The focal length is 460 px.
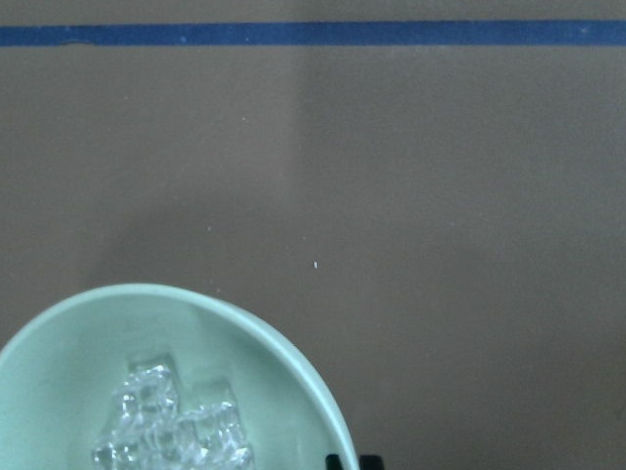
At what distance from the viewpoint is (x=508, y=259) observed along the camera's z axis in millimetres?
187

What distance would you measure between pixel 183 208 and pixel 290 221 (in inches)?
1.99

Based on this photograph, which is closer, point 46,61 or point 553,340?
point 553,340

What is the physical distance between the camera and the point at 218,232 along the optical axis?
208 mm

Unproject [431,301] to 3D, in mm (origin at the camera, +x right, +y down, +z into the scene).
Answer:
(50, 28, 193)

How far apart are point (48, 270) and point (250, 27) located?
0.150 metres

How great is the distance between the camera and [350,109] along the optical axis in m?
0.197

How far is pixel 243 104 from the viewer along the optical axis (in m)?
0.204

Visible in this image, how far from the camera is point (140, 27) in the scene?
0.212 meters

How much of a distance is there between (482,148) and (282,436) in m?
0.144

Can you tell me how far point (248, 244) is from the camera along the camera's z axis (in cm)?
20.5

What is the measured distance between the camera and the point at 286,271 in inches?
7.97

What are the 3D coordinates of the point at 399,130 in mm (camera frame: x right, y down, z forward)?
(37, -44, 193)

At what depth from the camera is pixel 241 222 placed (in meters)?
0.206

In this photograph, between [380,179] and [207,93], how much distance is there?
0.087 metres

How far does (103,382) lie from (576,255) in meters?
0.198

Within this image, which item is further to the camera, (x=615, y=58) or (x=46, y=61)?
(x=46, y=61)

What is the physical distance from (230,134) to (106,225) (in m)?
0.074

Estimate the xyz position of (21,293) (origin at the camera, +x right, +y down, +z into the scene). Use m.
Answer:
(-0.144, 0.029, 0.226)

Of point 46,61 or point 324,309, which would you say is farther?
point 46,61

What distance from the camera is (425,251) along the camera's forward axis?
0.632ft
